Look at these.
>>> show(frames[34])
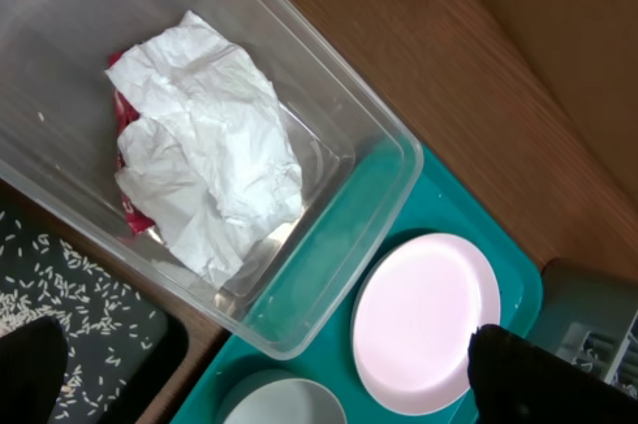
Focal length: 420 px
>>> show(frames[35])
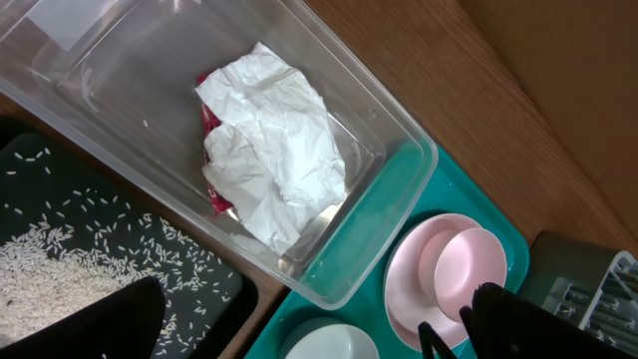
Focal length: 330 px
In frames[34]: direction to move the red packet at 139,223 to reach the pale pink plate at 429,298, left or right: right
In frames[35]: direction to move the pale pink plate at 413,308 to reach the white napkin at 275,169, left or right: left
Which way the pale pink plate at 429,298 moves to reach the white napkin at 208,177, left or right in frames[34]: left.
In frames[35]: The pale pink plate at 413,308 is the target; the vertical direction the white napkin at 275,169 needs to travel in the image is down.
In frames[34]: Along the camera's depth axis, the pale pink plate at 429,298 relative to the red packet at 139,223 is farther.
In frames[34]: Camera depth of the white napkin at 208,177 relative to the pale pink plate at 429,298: closer.
